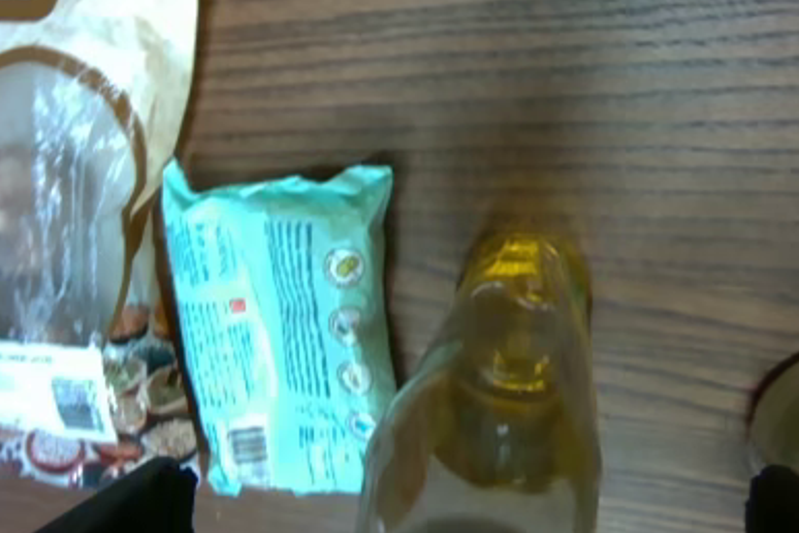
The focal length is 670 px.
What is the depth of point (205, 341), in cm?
22.7
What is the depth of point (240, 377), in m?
0.23
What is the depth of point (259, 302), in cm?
22.3
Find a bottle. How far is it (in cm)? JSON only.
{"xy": [482, 465], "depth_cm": 10.6}
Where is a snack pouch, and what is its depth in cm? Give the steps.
Pixel: (275, 244)
Edge pixels: (179, 329), (384, 327)
Size in pixels = √((384 − 179)² + (329 − 327)²) = 205 px
True size ≈ 7.0 cm
Distance from the camera = focal length × true size ÷ size in pixels = 670 × 7.0 ÷ 205 = 22.9 cm
